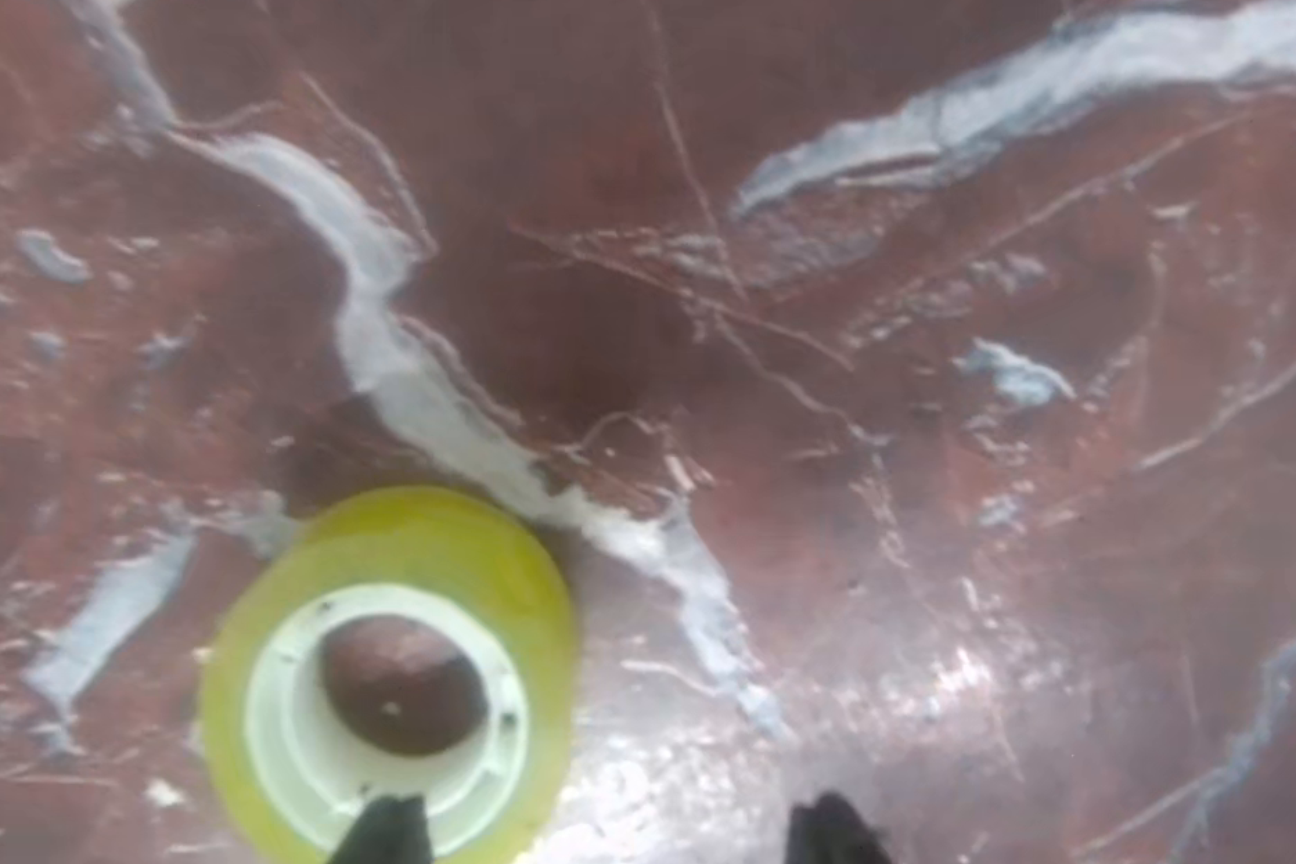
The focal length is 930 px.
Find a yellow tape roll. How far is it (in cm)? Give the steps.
Position in the image: (409, 553)
Opposite edges: (209, 662), (571, 712)
Span in the image = sqrt((571 - 209)**2 + (712 - 662)**2) = 365 px
Real span ~ 4.7 cm
Distance = focal length * real span / span in the image = 930 * 4.7 / 365 = 12.0 cm
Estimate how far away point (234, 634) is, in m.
0.120
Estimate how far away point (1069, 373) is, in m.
0.130
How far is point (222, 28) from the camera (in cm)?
12.6
